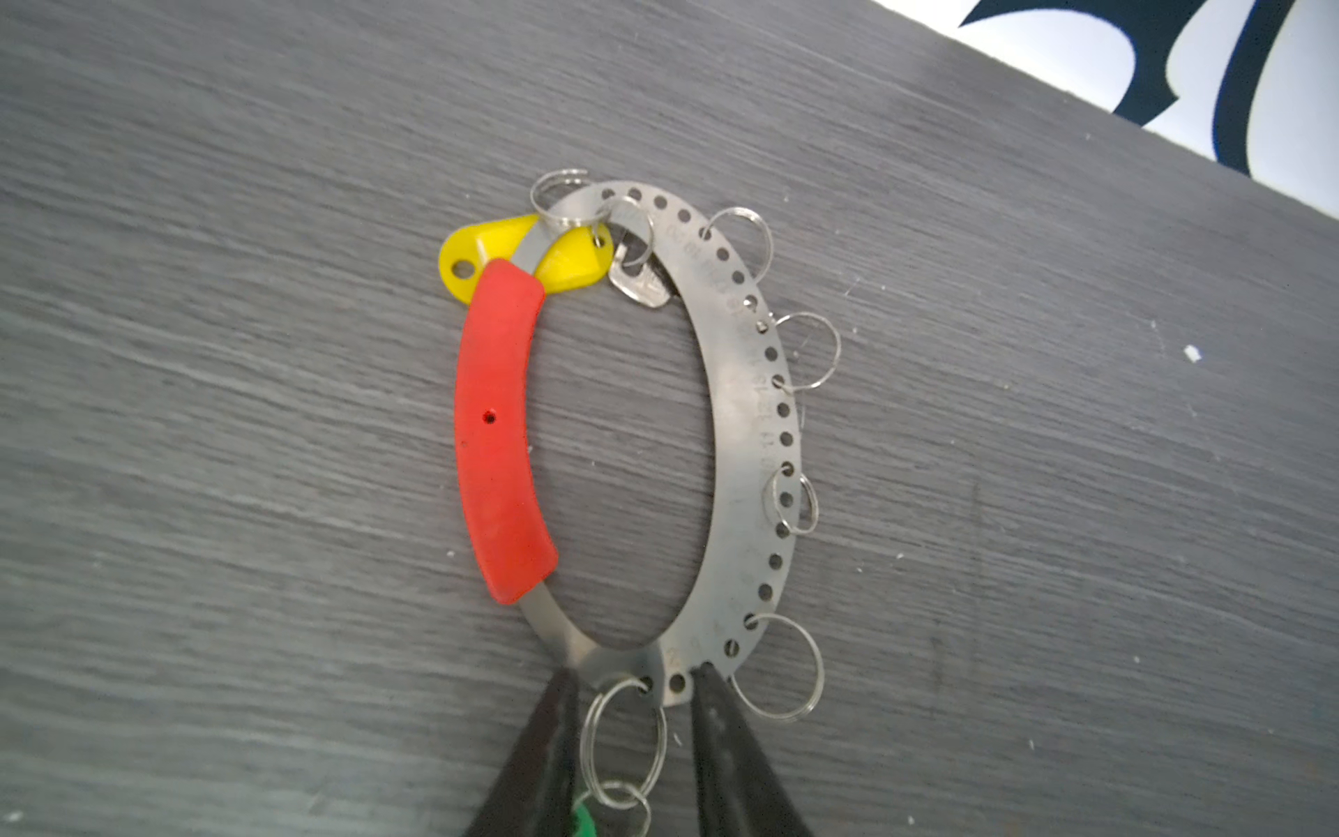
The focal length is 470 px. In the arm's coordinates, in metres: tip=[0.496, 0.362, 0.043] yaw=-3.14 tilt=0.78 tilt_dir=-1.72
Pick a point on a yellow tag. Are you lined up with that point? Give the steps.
Yellow tag: pixel (574, 266)
Going straight down, the gripper lands at: (620, 670)
Offset right in the image ≈ -0.016 m
Offset up in the image ≈ 0.102 m
Image right, in the arm's axes = (cos(yaw), sin(yaw)) = (cos(-3.14), sin(-3.14)) = (-1.000, -0.002)
Image up, in the arm's axes = (-sin(yaw), cos(yaw)) = (0.002, -1.000)
Move = offset right × image right + offset up × image up = -0.016 × (-1.000, -0.002) + 0.102 × (0.002, -1.000) = (0.016, -0.102) m
Target = tip + move = (0.496, 0.362) + (0.016, -0.102) = (0.512, 0.260) m
Distance to move = √(0.016² + (-0.102)²) = 0.103 m
Lined up (within 0.02 m)? 0.103 ≥ 0.02, so no
